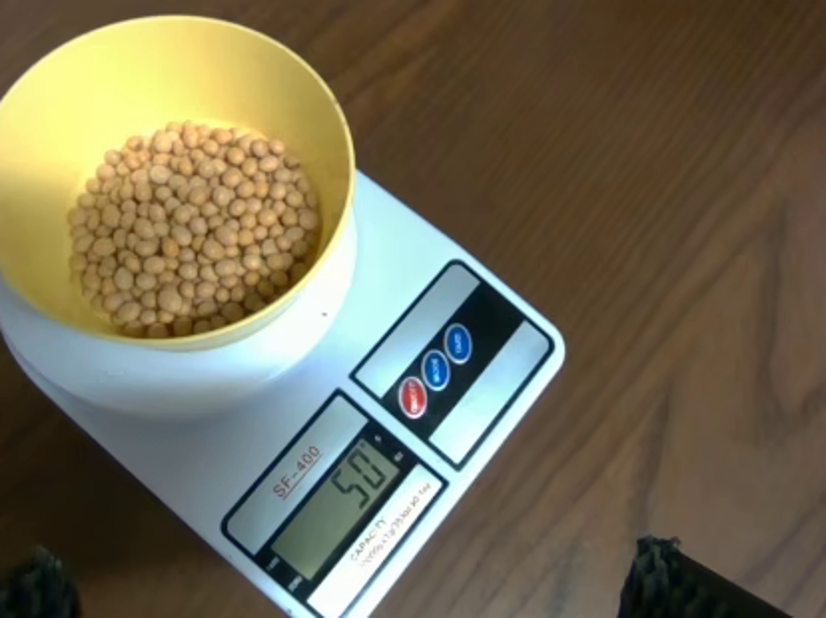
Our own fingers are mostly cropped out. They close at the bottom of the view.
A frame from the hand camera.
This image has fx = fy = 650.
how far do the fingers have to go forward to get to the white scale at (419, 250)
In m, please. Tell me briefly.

0.189 meters.

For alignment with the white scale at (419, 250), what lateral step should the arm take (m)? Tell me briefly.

Roughly 0.027 meters right.

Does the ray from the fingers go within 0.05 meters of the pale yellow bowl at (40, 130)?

Nope

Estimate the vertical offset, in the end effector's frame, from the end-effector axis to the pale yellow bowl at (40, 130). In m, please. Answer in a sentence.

Go 0.046 meters up.

